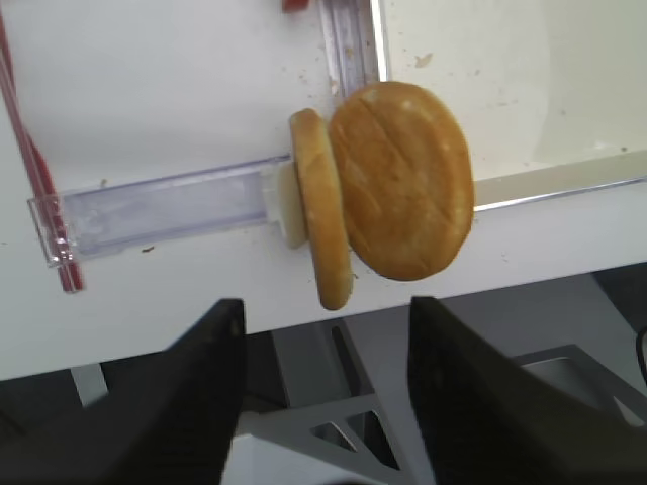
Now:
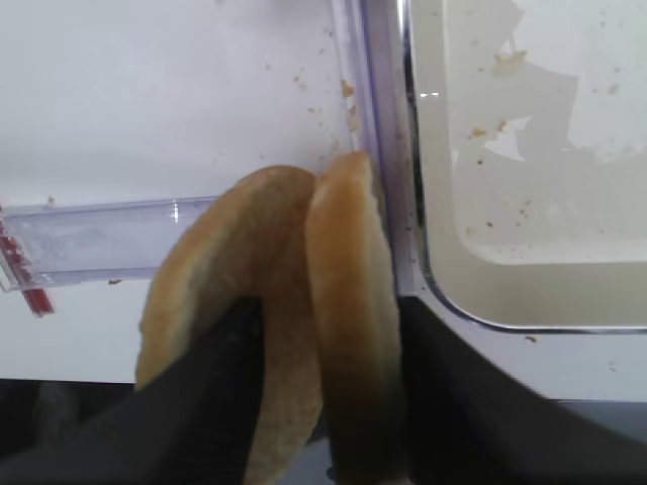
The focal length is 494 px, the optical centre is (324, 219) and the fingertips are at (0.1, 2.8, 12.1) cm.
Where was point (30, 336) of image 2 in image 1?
[63, 315]
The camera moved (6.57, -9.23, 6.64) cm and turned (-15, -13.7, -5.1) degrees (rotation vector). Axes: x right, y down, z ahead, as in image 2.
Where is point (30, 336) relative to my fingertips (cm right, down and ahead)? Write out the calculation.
Same point in image 1: (63, 315)
Lens distortion: small
Without the rotation = (63, 315) rotated by (15, 13.7, 5.1) degrees = (200, 165)
Shift in y = 165 - 336 = -171 px
Pixels from centre = 165 - 219 = -54 px
Depth = (focal length · move down - pixels from centre · move ahead) / shift = (494 · (-9.23) - (-54) · 6.64) / (-171) = (-4559.62 - (-358.56)) / (-171) = -4201.06 / (-171) = 24.6 cm
Right of the camera = (x - centre x) · depth / focal length = (30 - 324) · 24.6 / 494 = -14.6 cm
Down from the camera = (y - centre y) · depth / focal length = (336 - 219) · 24.6 / 494 = 5.8 cm
From the fingertips = (right, down, depth) - fingertips = (-14.6, 5.8, 24.6) - (0.1, 2.8, 12.1) = (-14.7, 3.0, 12.5) cm
Between the fingers? no
